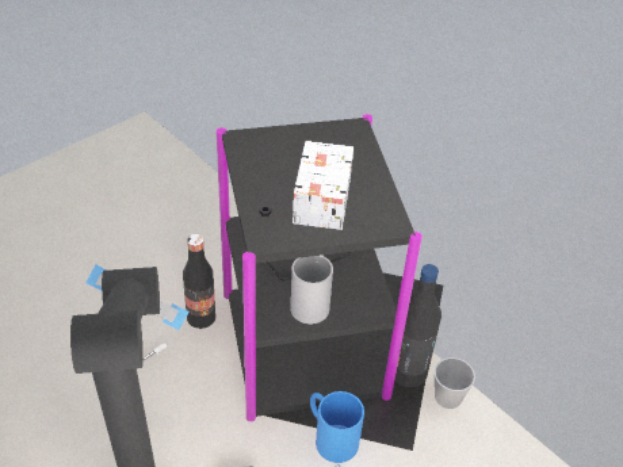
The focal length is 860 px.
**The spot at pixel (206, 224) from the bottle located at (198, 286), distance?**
approx. 1.1 ft

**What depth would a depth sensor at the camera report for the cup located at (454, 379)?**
approx. 5.5 ft

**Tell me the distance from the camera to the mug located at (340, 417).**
approx. 5.2 ft

